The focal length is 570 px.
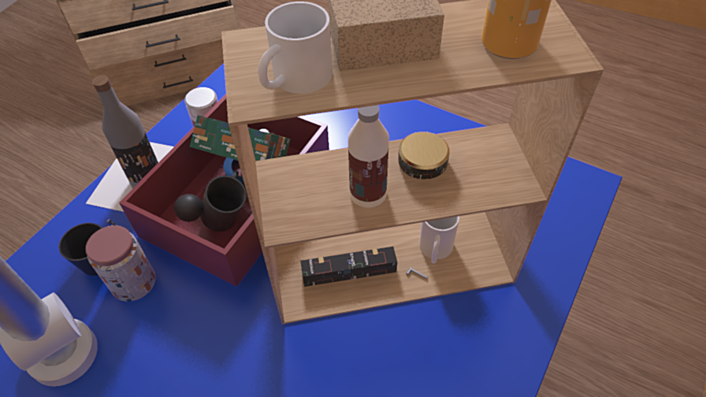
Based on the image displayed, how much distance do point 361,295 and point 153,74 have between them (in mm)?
1885

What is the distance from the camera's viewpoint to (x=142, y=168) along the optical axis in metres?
1.242

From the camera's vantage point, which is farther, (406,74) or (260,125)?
(260,125)

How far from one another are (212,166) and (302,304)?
0.429 metres

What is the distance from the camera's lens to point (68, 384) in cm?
103.7

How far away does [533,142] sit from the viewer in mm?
949

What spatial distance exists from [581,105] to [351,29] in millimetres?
335

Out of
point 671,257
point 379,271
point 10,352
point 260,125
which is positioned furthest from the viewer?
point 671,257

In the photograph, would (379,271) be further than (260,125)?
No

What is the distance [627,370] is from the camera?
1.912m

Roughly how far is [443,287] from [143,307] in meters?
0.592

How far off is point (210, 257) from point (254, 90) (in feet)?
1.626

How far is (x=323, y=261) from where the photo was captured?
3.713ft

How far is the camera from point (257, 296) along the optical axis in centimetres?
113.9

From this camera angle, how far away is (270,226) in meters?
0.909

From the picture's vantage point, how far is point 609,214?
7.554ft

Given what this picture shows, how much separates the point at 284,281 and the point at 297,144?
359 millimetres

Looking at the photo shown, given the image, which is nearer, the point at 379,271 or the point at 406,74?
the point at 406,74

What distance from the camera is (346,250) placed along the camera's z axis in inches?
47.08

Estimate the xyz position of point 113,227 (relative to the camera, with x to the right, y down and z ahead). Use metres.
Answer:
(-0.446, 0.054, 1.069)

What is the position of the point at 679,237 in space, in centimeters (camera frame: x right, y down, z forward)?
(127.0, 15.2, 223.0)

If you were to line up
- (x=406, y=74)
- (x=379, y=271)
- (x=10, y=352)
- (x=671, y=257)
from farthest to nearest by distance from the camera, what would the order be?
1. (x=671, y=257)
2. (x=379, y=271)
3. (x=10, y=352)
4. (x=406, y=74)

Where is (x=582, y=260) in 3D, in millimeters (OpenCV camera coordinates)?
(471, 127, 1176)
